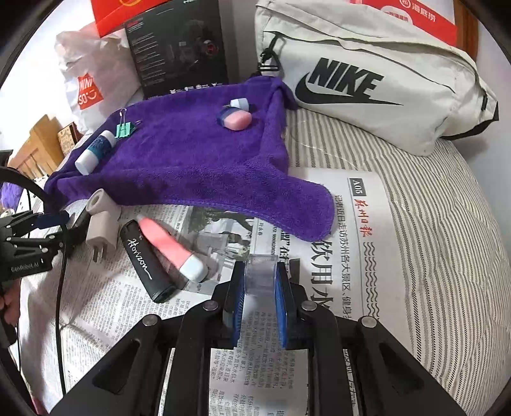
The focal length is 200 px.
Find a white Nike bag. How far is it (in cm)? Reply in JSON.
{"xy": [354, 64], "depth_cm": 16.0}
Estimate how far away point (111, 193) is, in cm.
16.1
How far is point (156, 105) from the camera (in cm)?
27.6
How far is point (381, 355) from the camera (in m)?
0.050
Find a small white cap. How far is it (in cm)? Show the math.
Pixel: (192, 269)
Edges: (184, 261), (204, 277)
Size in the image = sqrt((204 - 184)^2 + (277 - 261)^2) = 26 px
True size: about 1.7 cm
Distance = focal length * true size / size in the image = 200 * 1.7 / 26 = 13.1 cm
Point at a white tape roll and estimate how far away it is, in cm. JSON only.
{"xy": [100, 203], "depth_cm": 14.0}
